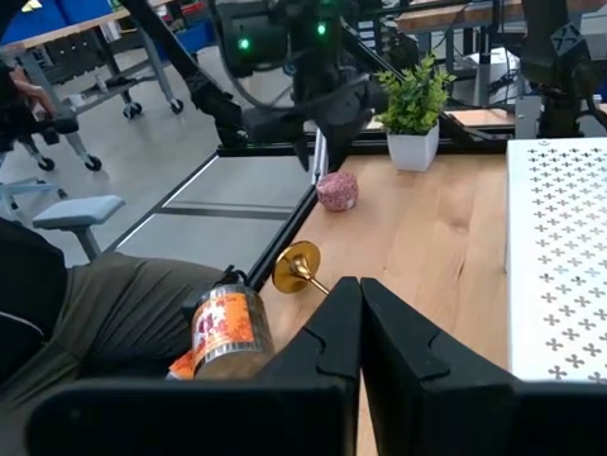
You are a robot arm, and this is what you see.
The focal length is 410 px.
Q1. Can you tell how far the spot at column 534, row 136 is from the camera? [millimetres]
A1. 622

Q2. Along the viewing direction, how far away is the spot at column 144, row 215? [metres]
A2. 2.52

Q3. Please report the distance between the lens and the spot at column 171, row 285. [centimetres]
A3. 94

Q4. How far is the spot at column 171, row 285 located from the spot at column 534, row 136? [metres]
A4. 0.78

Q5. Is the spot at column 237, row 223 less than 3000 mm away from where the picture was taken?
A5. yes

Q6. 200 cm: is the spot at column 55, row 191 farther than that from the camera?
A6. yes

